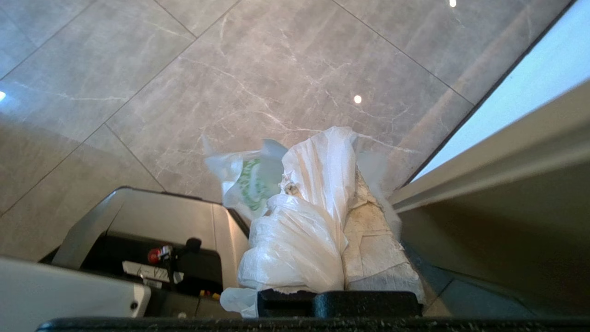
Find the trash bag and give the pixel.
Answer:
(303, 202)

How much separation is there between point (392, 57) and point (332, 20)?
235mm

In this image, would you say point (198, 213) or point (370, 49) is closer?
point (198, 213)

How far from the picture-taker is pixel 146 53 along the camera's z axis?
3.340 feet

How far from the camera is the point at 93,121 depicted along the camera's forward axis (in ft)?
3.200

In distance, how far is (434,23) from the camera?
3.131ft

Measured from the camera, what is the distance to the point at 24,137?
0.985m

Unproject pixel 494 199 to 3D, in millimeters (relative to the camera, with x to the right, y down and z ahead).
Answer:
(201, 32, 298)

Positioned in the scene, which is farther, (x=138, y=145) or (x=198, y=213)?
(x=138, y=145)

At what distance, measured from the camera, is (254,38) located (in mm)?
995

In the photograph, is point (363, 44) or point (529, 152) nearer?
point (529, 152)

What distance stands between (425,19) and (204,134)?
80.2cm

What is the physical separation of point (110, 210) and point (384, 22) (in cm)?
95.0

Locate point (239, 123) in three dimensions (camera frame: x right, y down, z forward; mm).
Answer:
(-173, -137, 932)

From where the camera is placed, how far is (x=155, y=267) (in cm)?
60.4

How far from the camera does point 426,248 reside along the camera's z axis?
689mm

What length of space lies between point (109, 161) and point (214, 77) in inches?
16.80

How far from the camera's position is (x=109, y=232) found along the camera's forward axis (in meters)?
0.625
